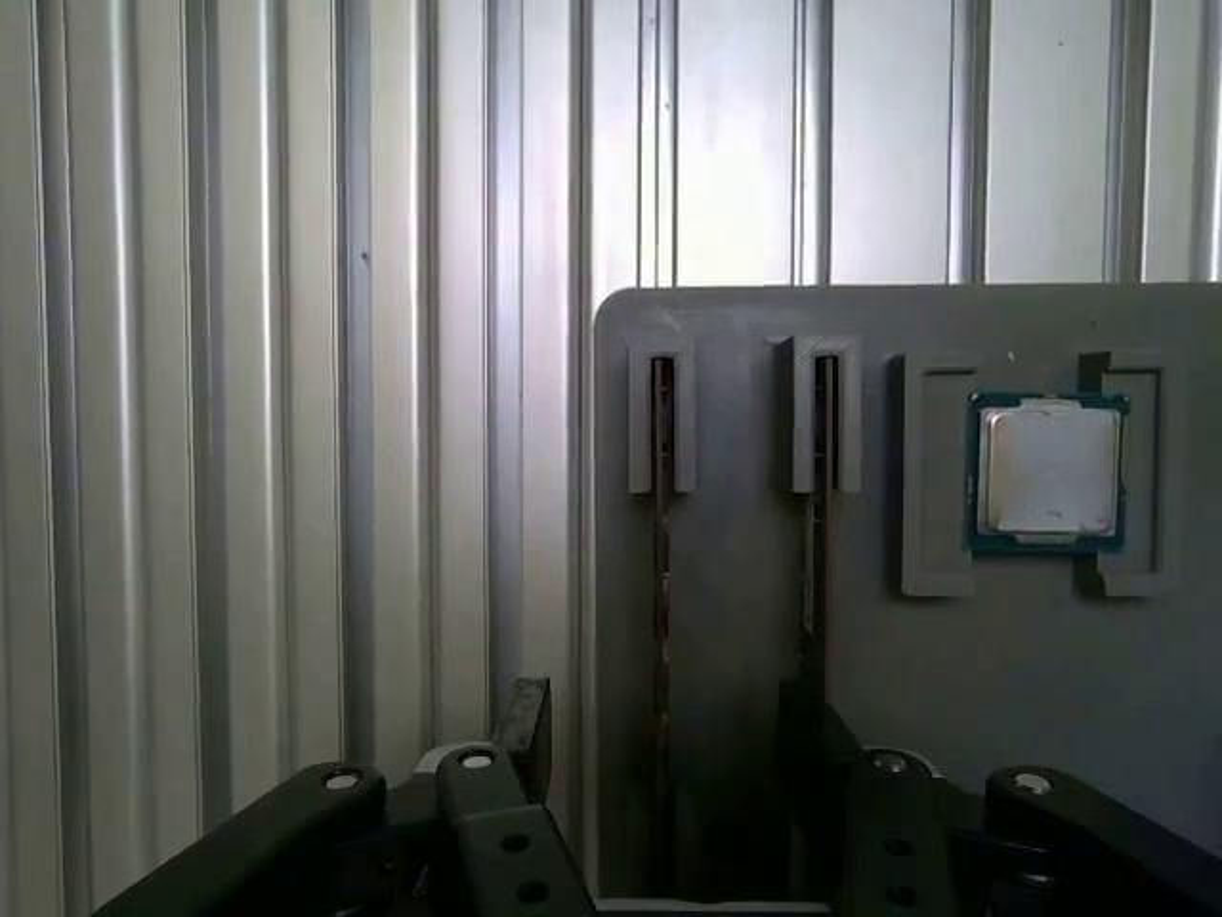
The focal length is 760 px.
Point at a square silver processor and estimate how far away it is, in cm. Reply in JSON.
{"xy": [1051, 449], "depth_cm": 17.3}
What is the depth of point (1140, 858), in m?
0.083
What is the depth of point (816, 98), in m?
0.191
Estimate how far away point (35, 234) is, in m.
0.201
